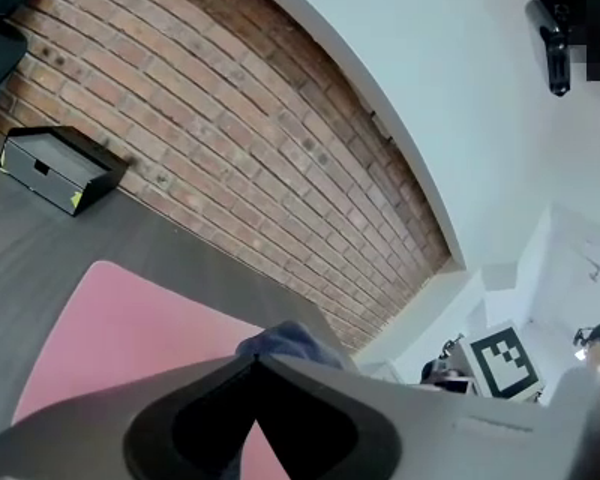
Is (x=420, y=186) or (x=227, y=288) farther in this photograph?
(x=420, y=186)

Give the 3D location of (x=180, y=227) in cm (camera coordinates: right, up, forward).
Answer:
(-35.6, 4.1, 61.8)

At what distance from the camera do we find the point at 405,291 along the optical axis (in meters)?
1.271

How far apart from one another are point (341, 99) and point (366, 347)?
4.364 feet

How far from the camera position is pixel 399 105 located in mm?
601

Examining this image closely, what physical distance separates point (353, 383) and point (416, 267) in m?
1.296

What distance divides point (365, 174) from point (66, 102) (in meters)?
0.961

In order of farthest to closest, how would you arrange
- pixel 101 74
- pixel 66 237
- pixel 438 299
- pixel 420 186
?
pixel 438 299
pixel 420 186
pixel 101 74
pixel 66 237

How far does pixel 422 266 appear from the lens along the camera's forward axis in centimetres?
123.0

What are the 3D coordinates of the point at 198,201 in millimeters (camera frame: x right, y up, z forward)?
(-294, 116, 617)

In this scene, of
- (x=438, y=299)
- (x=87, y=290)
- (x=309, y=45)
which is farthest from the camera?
(x=438, y=299)

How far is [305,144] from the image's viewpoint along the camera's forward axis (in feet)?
2.242

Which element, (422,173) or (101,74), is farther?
(422,173)

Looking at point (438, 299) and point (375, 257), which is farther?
point (438, 299)

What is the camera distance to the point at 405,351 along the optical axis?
3.943ft

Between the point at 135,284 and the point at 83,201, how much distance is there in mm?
199

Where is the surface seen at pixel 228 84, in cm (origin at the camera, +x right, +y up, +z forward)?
(-17.5, 42.3, 52.3)

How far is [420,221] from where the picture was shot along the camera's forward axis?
1060 mm

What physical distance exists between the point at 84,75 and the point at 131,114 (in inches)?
6.93

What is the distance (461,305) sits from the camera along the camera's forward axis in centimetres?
126.4

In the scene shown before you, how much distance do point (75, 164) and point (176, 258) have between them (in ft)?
0.986

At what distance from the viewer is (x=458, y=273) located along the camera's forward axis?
1.253 metres

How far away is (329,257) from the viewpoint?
3.000ft
